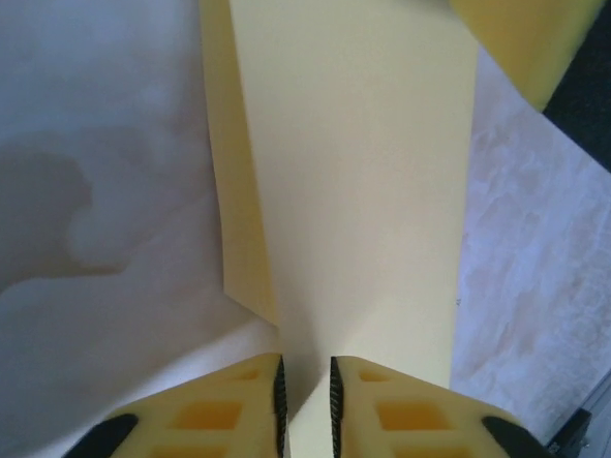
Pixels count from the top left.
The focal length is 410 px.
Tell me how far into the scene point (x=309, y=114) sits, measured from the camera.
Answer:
It's roughly 0.099 m from the lens.
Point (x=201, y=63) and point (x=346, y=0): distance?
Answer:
0.041 m or so.
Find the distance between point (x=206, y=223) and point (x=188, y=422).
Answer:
roughly 0.041 m
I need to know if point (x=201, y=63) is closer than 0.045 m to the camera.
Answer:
nope
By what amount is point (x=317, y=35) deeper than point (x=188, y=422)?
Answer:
Point (x=317, y=35) is 0.026 m farther back.
